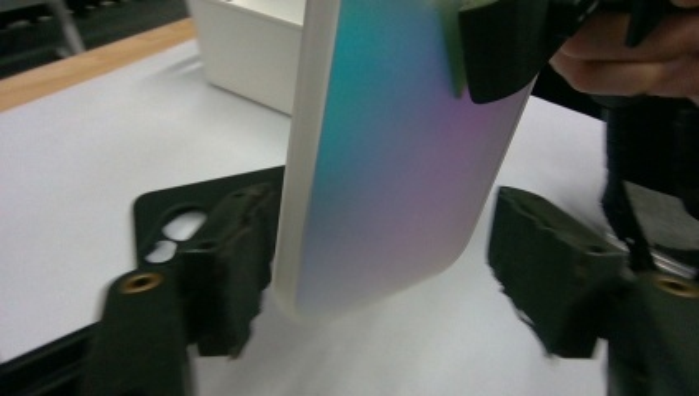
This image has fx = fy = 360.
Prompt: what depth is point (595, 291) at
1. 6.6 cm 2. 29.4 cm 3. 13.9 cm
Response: 1.

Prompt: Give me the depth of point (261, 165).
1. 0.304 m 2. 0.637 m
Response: 1.

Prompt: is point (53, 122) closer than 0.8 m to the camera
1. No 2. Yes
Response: 2.

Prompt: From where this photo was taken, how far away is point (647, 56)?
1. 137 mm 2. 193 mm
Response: 1.

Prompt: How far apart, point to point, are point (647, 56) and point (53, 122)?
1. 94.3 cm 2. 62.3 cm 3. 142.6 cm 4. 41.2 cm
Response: 4.

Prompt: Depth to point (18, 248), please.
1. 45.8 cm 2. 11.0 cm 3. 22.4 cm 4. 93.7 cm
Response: 3.

